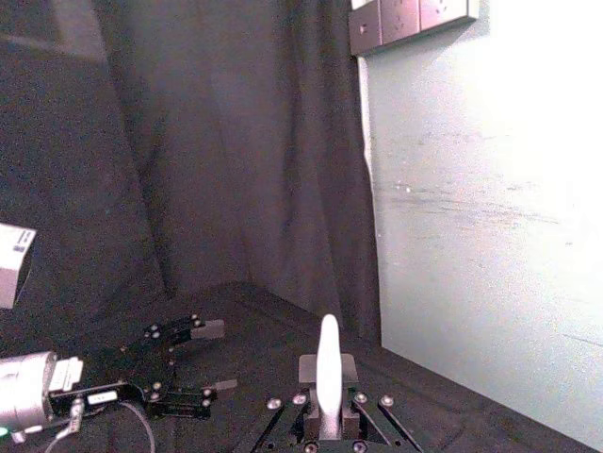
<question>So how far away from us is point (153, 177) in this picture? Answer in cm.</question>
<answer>That's 74.8 centimeters.</answer>
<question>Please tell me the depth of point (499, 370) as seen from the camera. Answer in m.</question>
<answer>I'd say 0.733 meters.</answer>
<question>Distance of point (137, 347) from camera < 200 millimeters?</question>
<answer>no</answer>
